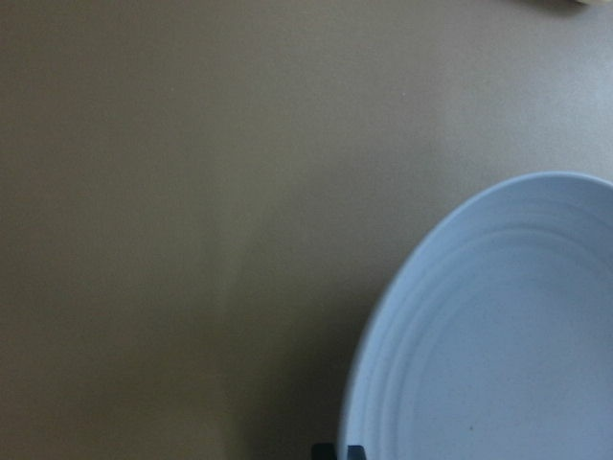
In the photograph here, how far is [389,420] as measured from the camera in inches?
6.88

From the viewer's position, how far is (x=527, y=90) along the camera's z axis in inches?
9.94

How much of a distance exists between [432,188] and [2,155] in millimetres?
183

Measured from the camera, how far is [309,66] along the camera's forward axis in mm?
209

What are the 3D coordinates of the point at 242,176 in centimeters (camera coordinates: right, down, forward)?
(-2.7, -2.4, 19.0)

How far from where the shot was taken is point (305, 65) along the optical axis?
0.209 m

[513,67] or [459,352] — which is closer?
[459,352]

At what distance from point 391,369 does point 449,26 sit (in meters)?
0.184

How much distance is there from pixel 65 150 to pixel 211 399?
0.110 metres

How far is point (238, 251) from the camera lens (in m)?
0.184

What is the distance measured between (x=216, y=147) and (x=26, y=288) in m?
0.089

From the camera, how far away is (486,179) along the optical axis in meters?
0.232

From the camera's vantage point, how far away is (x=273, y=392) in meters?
0.179

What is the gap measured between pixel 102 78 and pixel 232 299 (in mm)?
103

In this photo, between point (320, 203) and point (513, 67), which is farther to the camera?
point (513, 67)

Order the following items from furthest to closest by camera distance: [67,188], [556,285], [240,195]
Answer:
[556,285] > [240,195] > [67,188]

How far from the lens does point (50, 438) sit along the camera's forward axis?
0.152 meters

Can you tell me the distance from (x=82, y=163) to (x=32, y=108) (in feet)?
0.090

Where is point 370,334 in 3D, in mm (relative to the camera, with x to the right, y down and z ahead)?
(24, 39, 168)

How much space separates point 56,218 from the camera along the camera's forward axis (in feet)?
0.539

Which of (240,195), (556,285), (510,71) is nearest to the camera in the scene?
(240,195)

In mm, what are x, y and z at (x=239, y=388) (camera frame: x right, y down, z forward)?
(-26, 61, 175)

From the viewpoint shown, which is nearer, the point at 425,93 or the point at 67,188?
the point at 67,188
